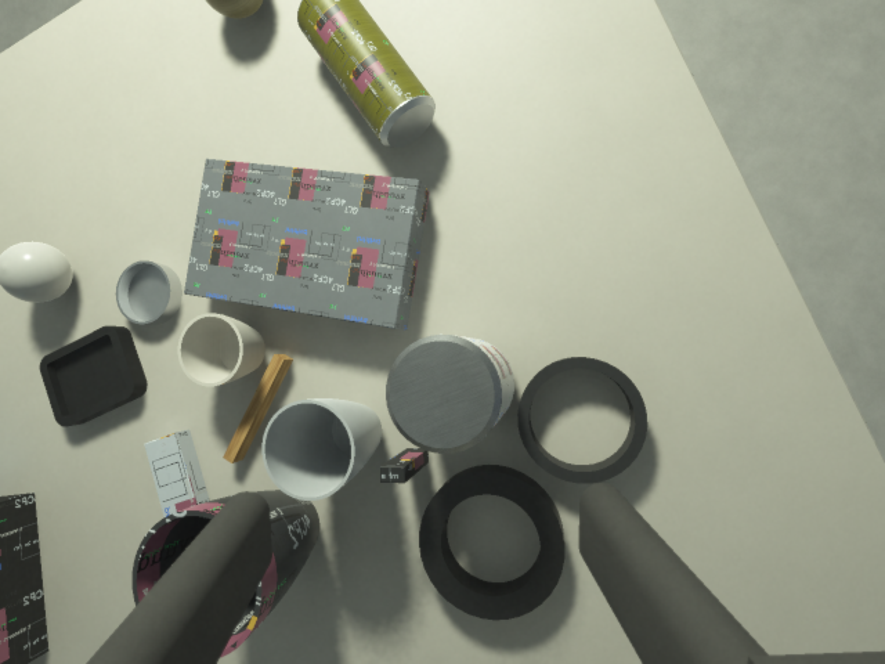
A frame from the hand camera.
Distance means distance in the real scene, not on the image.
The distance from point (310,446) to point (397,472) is 91 millimeters.
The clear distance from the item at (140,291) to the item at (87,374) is 15 millimeters.
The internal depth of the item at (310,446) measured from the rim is 88 millimeters.
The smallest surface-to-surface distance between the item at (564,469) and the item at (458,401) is 7 millimeters.
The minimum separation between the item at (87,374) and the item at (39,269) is 45 millimeters.
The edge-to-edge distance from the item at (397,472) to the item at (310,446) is 13 millimeters.
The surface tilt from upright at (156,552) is 2°.
